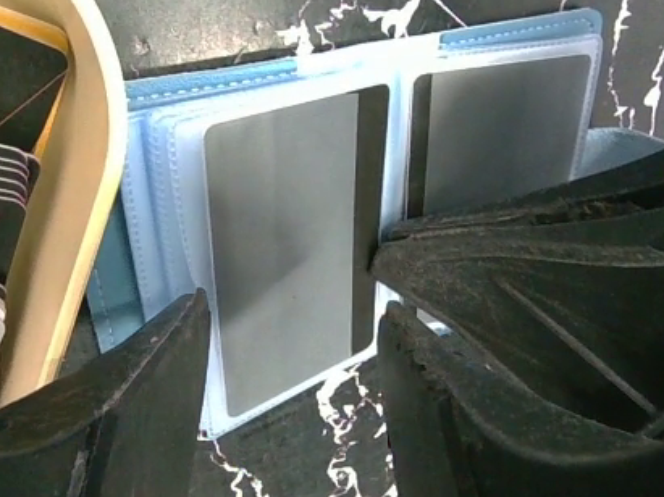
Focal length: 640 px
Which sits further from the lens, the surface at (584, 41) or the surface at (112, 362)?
Looks like the surface at (584, 41).
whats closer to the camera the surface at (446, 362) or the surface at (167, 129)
It looks like the surface at (446, 362) is nearer.
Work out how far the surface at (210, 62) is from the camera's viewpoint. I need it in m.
The surface at (210, 62) sits about 0.144 m away.
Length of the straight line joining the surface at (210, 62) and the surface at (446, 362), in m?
I get 0.086 m.
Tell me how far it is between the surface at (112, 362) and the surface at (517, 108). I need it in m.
Around 0.138 m.
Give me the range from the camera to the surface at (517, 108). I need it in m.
It's roughly 0.188 m from the lens.
